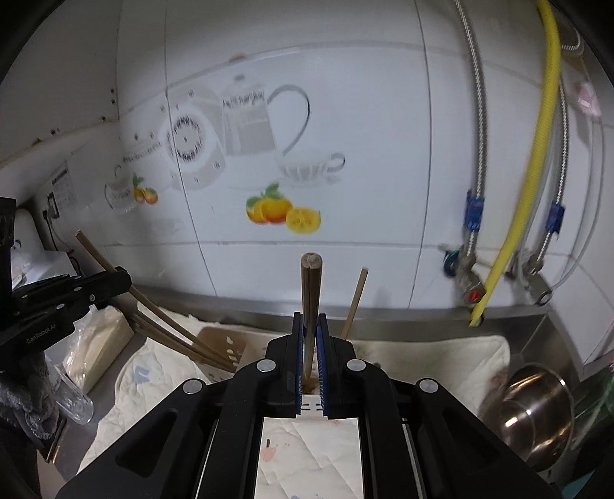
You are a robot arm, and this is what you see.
Operator: Which object, pixel (446, 283) or pixel (272, 94), has more distance to the camera?
A. pixel (272, 94) B. pixel (446, 283)
Robot: B.
Operator: Work out how far pixel (418, 308) is from pixel (422, 104).
A. 0.284 m B. 0.581 m
Robot: A.
Operator: From this vantage point, how far off is pixel (418, 308)?
A. 0.157 m B. 0.332 m
Robot: B.
